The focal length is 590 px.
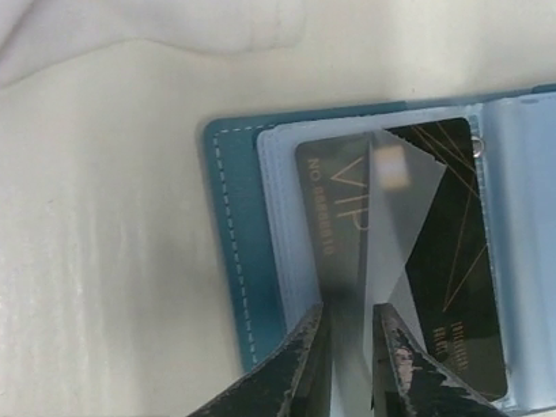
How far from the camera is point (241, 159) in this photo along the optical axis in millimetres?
151

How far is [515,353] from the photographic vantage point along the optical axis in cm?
17.0

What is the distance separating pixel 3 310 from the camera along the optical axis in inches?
5.49

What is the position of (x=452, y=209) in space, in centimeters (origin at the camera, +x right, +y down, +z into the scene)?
(4.9, 0.0, 16.1)

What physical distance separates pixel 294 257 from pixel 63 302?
0.06 m

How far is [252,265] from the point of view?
0.497 feet

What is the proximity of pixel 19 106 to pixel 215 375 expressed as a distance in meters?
0.08

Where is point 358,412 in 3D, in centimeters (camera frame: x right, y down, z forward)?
(2.2, 5.5, 15.5)

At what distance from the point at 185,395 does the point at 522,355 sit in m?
0.10

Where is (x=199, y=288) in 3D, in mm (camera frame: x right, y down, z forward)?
(-19, 21, 152)

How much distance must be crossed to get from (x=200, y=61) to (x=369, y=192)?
0.05 meters

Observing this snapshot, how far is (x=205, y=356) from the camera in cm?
15.2

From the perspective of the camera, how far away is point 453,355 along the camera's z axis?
16.1cm

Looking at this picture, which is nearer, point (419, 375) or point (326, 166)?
point (419, 375)

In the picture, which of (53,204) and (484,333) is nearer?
(53,204)

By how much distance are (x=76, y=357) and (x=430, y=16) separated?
0.437 feet

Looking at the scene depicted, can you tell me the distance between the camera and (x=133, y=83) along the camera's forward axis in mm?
148

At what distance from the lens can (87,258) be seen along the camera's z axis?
5.69 inches

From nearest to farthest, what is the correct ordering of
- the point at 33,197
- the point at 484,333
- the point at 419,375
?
1. the point at 419,375
2. the point at 33,197
3. the point at 484,333

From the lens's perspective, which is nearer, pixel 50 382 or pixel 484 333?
pixel 50 382

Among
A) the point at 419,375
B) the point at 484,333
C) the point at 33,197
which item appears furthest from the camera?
the point at 484,333

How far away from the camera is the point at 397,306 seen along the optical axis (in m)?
0.16

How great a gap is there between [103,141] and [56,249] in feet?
0.09
